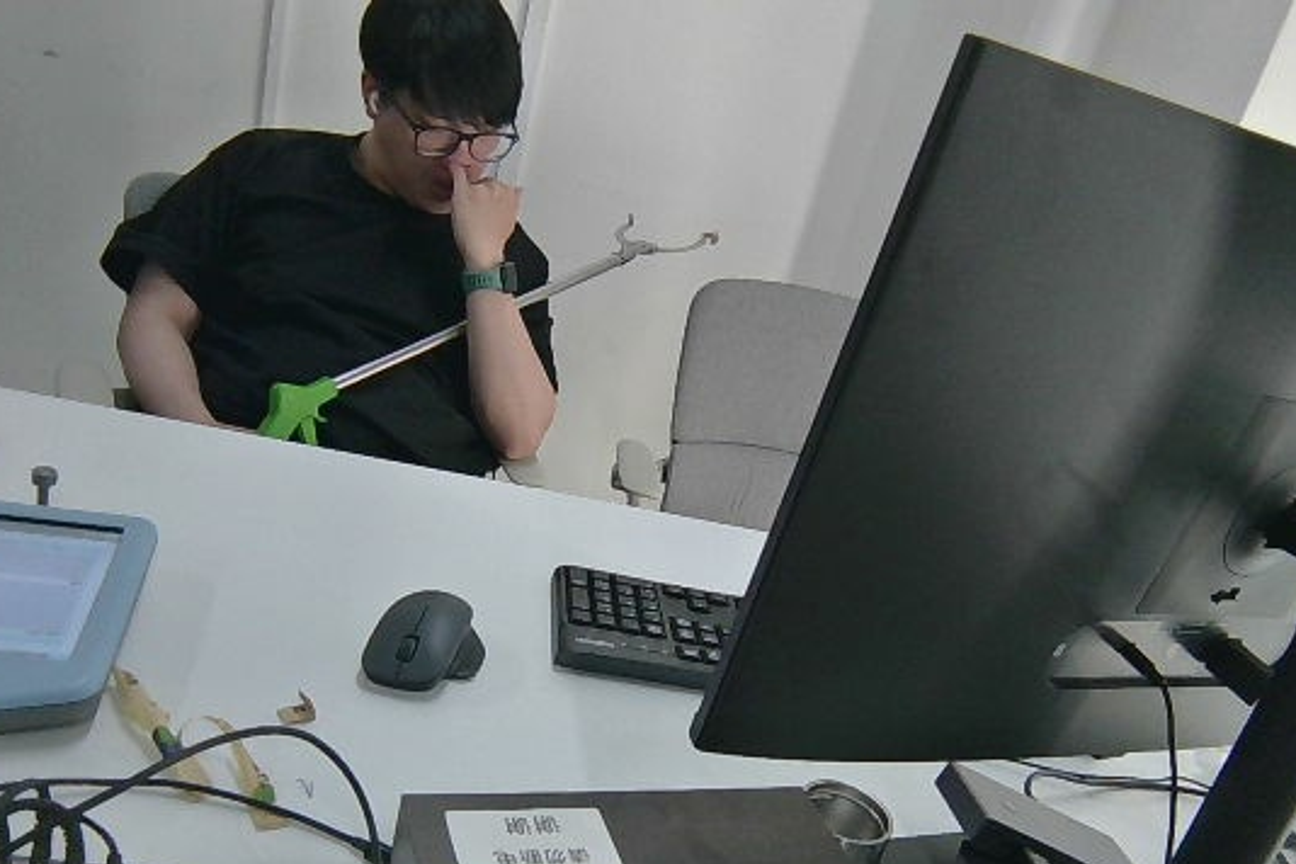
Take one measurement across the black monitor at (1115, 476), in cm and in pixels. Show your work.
Physical span ≈ 31.0 cm
Edges: (1005, 756), (1250, 135)
Apparent span = √((1250 − 1005)² + (756 − 135)²) = 668 px
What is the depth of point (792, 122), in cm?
213.4
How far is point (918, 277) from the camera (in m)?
0.410
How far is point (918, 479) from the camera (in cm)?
46.3
